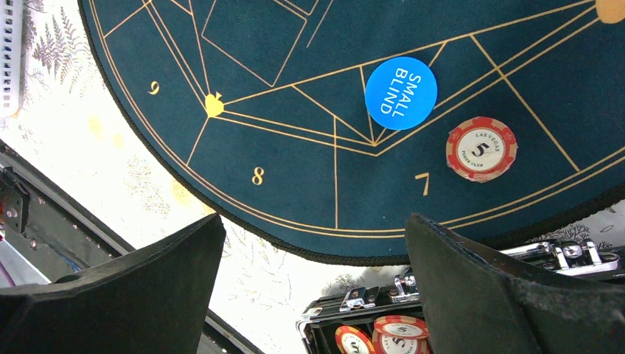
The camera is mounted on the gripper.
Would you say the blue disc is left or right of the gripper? Right
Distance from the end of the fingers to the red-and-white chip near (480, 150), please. 12.2 centimeters
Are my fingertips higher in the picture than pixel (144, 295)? Yes
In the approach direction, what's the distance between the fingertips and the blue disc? 11.0 centimeters
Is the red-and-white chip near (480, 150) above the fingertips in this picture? Yes
